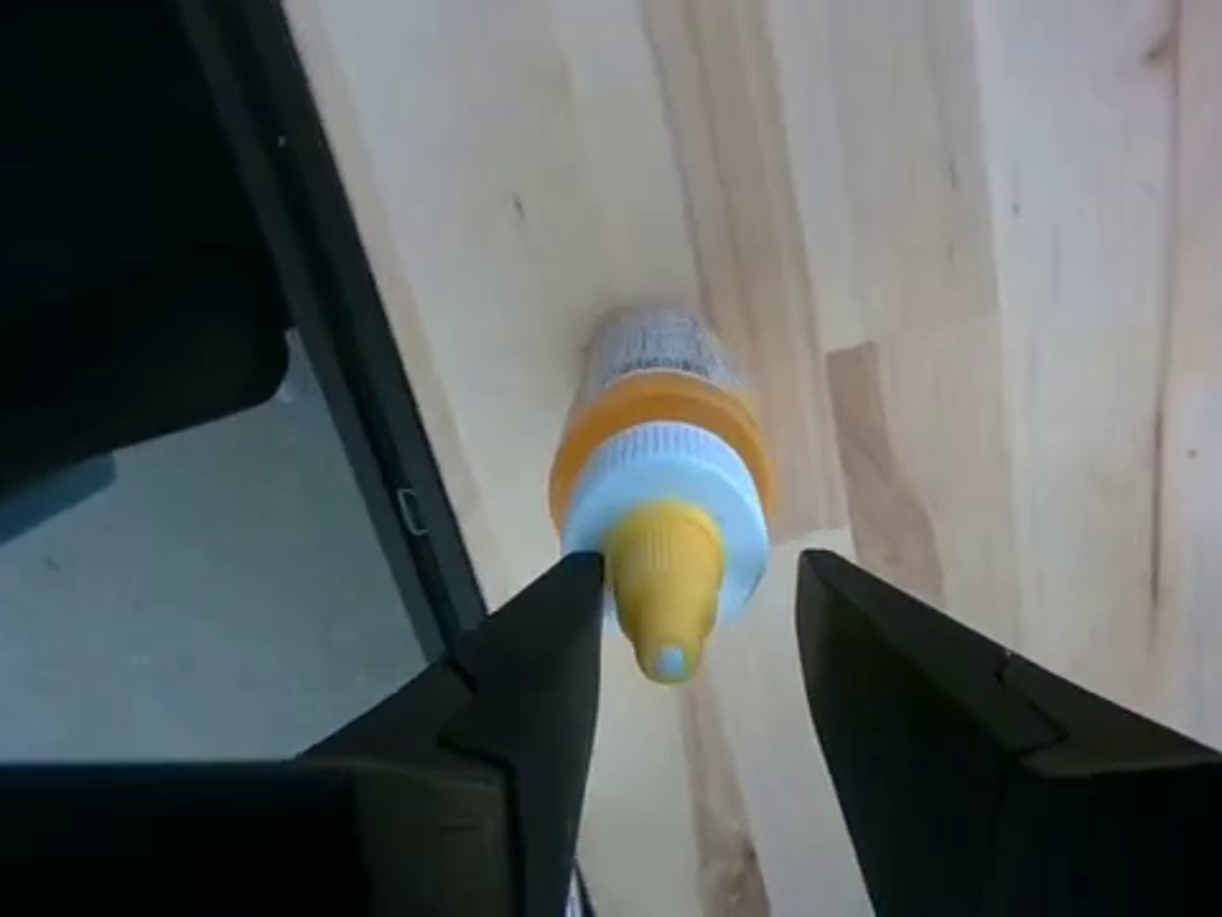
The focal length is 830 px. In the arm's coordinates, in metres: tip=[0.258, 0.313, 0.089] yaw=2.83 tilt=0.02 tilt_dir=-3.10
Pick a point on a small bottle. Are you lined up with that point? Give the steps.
Small bottle: pixel (660, 469)
Spot straight below the gripper: (718, 594)
Error right in the image ≈ -0.007 m
Error up in the image ≈ 0.014 m
Image right, in the arm's axes = (cos(yaw), sin(yaw)) = (cos(2.83), sin(2.83)) = (-0.952, 0.307)
Image up, in the arm's axes = (-sin(yaw), cos(yaw)) = (-0.307, -0.952)
Move = error right · image right + error up · image up = -0.007 · (-0.952, 0.307) + 0.014 · (-0.307, -0.952) = (0.002, -0.015) m
Goal = tip + move = (0.258, 0.313) + (0.002, -0.015) = (0.260, 0.298) m
Length of the move = √(0.002² + (-0.015)²) = 0.015 m
Lined up (within 0.02 m)? 0.015 < 0.02, so yes
